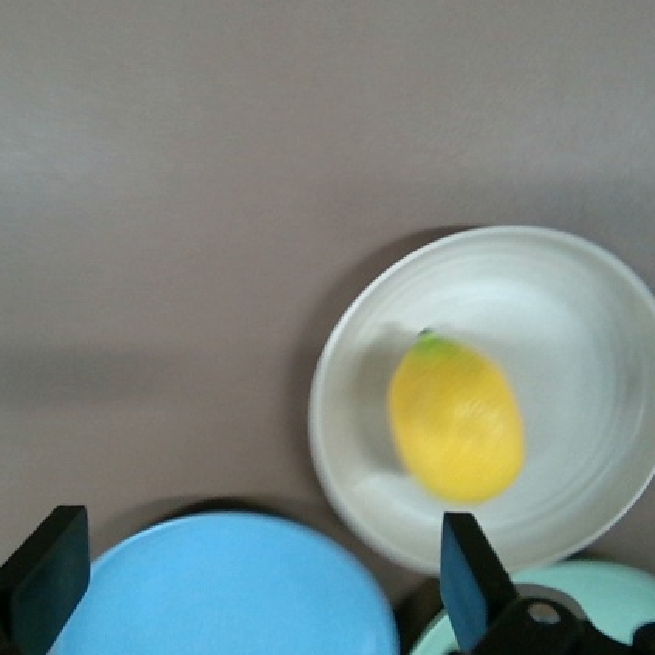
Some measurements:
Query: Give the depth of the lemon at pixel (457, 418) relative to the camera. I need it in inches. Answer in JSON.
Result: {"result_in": 11.1}
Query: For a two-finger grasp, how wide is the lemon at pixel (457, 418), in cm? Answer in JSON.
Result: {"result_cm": 7.1}
